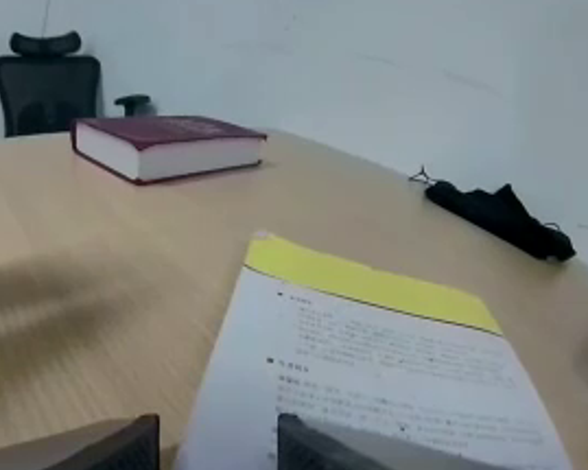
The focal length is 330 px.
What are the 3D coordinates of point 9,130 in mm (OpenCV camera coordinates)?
(-1202, -487, 1075)

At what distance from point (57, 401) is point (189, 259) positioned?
0.13 m

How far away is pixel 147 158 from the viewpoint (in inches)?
11.96

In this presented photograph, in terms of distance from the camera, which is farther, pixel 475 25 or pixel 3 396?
pixel 475 25

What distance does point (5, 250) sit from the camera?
0.542 feet

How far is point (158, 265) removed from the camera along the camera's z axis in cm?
20.1

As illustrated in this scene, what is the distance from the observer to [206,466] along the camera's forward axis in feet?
0.30

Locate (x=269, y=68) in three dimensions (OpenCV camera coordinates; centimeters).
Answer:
(-5.1, -43.9, 83.1)

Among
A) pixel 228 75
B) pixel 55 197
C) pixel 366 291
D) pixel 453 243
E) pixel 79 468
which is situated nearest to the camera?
pixel 79 468

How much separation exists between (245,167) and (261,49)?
21.54 inches

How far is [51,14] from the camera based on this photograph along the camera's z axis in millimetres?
1256

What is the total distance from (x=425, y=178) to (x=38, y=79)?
1.62m

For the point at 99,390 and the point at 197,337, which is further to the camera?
the point at 197,337

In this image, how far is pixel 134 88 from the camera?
47.28 inches

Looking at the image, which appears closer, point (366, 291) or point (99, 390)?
point (99, 390)

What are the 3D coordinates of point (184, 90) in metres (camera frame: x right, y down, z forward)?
(-0.353, -0.495, 1.030)

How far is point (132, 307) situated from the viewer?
0.16 m

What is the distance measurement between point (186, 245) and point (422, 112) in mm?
598

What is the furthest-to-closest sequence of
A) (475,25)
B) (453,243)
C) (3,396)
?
(475,25), (453,243), (3,396)

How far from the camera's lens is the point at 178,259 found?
213mm

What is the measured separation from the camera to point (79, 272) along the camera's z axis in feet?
0.56

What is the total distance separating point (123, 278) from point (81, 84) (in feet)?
5.27

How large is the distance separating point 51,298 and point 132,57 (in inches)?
54.13
